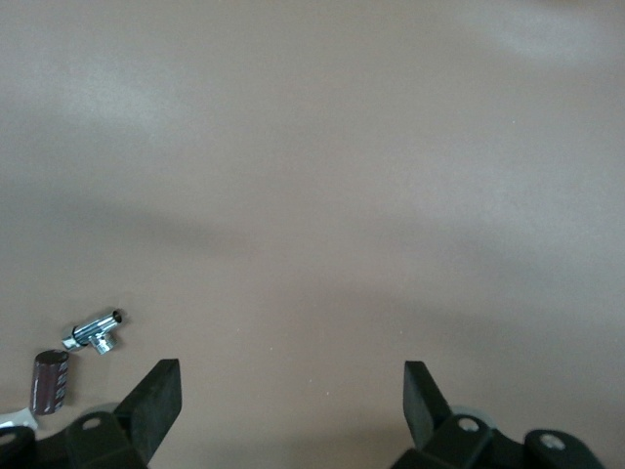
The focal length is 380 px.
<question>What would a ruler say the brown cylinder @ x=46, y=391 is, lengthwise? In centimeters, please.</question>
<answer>6.5 cm</answer>
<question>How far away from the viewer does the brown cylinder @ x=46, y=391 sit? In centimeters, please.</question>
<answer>39.4 cm</answer>
